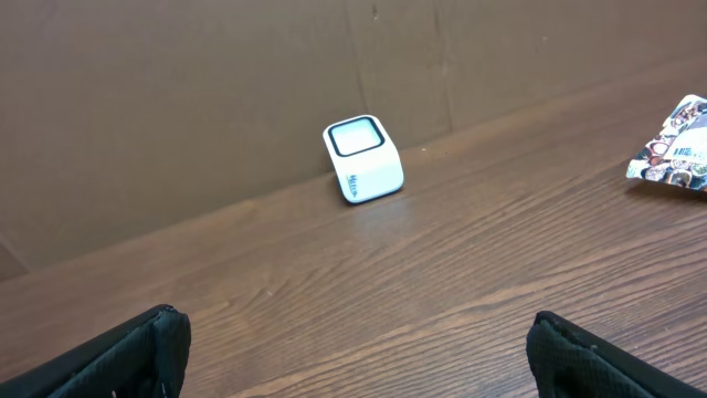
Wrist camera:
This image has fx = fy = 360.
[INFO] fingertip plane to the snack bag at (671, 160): 26.6 cm.
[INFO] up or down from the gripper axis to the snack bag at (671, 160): Down.
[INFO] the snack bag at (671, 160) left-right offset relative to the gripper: 31.5 cm right.
